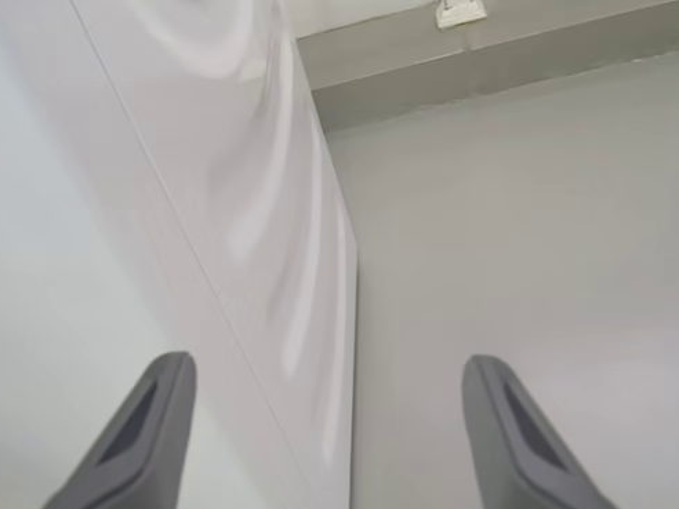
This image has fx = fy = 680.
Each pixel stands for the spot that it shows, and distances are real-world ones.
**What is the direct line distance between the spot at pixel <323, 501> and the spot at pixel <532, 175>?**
53.2 centimeters

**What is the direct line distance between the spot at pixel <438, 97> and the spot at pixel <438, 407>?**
58.6 centimeters

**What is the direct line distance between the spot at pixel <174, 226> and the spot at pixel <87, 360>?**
6.9 centimeters

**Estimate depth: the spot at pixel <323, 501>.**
44.1 centimeters

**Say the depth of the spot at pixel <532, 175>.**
84.0 centimeters

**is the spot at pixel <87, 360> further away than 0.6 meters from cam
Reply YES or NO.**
NO

